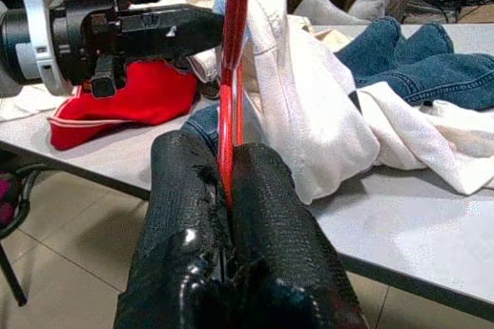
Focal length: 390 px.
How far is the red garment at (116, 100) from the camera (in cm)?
52.8
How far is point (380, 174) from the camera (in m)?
0.334
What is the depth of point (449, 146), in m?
0.322
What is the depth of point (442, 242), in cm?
25.9
